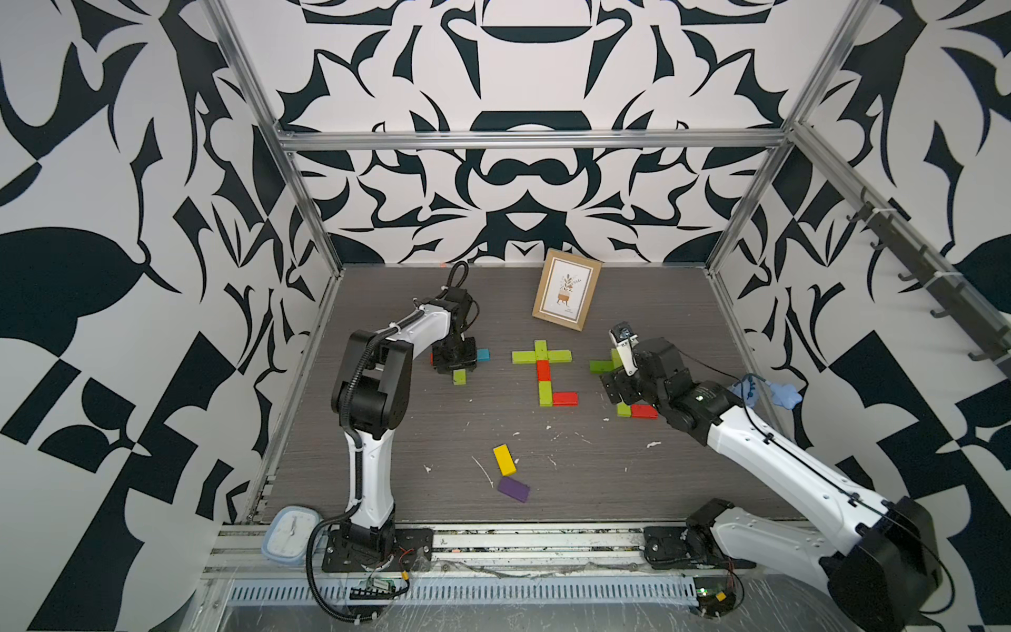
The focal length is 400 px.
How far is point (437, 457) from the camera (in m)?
0.869
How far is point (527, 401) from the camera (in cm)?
95.0
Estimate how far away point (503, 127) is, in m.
0.949
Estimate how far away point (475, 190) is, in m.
1.071
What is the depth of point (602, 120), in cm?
92.6
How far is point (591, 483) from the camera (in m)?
0.842
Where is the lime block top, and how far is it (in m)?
(523, 357), 1.011 m
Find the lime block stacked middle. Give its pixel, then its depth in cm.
(541, 348), 102.7 cm
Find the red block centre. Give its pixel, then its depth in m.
(543, 368), 1.012 m
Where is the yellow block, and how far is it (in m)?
(504, 457), 0.859 m
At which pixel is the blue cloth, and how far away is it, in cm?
(746, 388), 86.3 cm
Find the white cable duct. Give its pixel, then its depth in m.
(296, 593), 0.718 m
